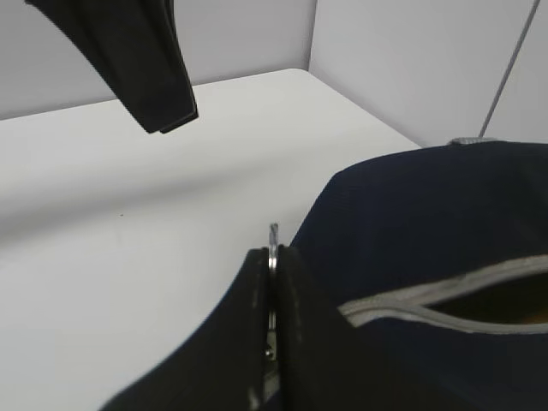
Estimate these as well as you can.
Q1. How far away does point (318, 79) sit from the point where this was shot in mm? A rough figure will do.
A1. Around 836 mm

Q2. I'd like the distance from the camera to point (149, 252). Answer in mm. A rough figure will do.
A2. Around 431 mm

Q3. Is the distance from the camera to point (178, 154) smaller than the distance from the camera to point (98, 325)? Answer yes or no.
A3. No

Q4. Give me the range from the camera to point (296, 351). Answer in mm. A rough figure will do.
A4. Around 71 mm

Q5. does point (342, 333) sit closer to the lens than point (48, 139) does
Answer yes or no.
A5. Yes

